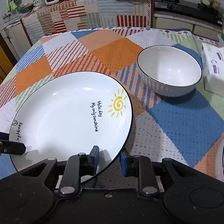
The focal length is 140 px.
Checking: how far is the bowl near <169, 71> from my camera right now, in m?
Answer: 0.27 m.
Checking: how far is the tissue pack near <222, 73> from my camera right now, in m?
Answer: 0.21 m.
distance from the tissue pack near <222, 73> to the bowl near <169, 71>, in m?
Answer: 0.12 m.
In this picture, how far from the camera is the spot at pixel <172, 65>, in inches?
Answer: 10 in.
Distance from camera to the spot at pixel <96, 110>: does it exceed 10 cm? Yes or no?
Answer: Yes.
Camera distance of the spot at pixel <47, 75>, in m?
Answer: 0.34 m.
